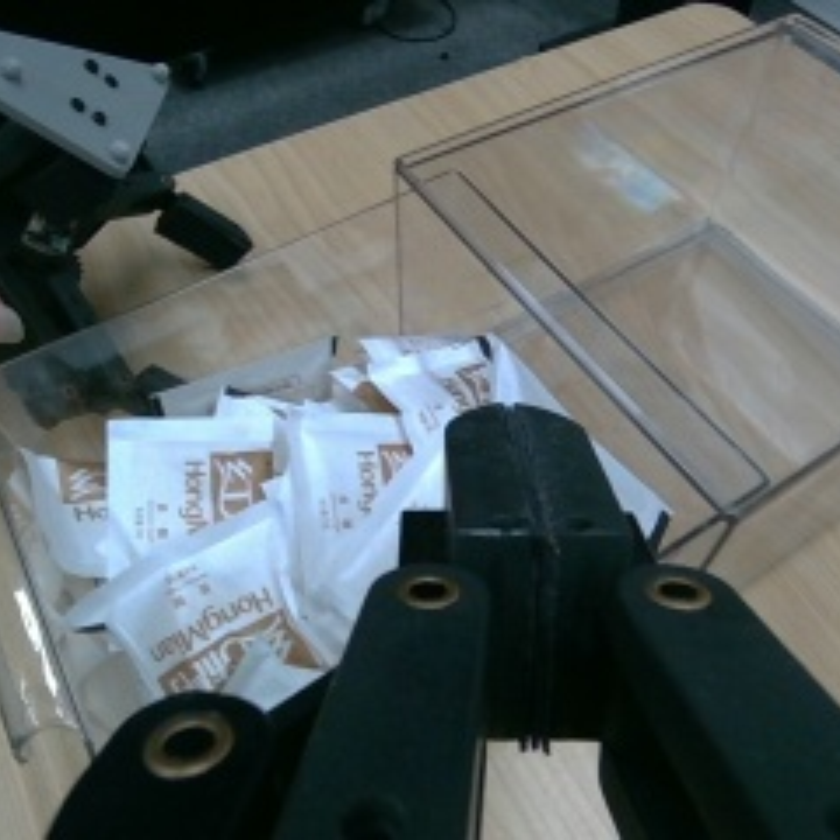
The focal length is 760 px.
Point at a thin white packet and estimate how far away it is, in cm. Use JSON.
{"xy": [190, 463], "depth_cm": 23.3}
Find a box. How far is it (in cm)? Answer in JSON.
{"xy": [761, 250], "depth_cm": 38.3}
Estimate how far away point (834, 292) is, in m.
0.359
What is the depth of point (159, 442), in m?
0.234
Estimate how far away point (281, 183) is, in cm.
41.6
